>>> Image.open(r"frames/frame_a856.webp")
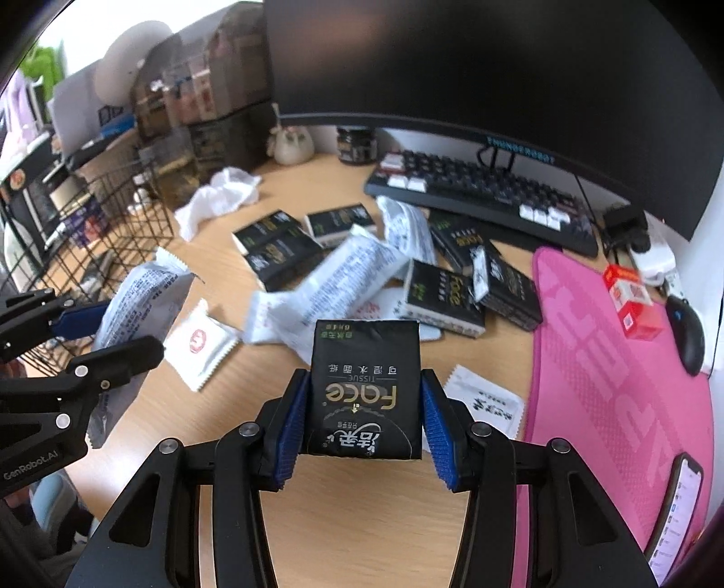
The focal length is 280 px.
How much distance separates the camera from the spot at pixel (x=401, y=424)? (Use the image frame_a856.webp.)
10.1 centimetres.

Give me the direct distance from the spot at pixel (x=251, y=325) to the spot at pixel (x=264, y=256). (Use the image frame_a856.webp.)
6.8 centimetres.

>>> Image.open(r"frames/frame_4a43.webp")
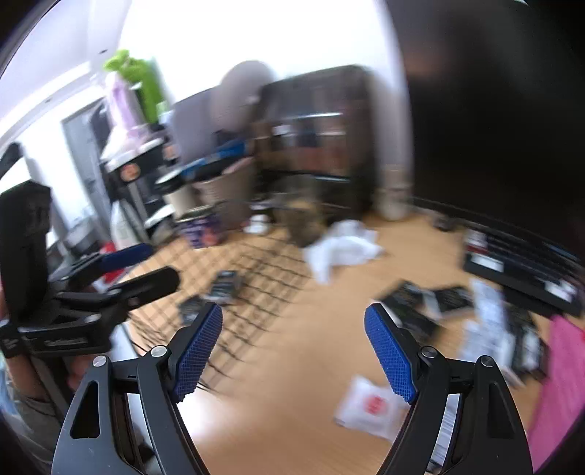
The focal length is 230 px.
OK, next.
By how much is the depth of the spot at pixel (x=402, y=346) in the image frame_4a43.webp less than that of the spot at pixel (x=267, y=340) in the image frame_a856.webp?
13.0 centimetres.

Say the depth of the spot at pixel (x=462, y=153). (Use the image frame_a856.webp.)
37.0 centimetres.

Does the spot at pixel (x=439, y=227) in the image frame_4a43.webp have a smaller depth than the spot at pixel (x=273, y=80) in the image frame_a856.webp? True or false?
False.

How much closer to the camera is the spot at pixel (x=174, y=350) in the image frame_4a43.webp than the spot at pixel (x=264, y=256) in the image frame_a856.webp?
16.9 centimetres.

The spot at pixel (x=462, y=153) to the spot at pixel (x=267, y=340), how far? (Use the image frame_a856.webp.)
38.8 centimetres.

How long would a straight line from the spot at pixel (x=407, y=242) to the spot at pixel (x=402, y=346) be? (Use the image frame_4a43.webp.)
36.4 centimetres.

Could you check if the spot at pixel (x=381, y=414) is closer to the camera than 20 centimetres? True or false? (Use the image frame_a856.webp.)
True.

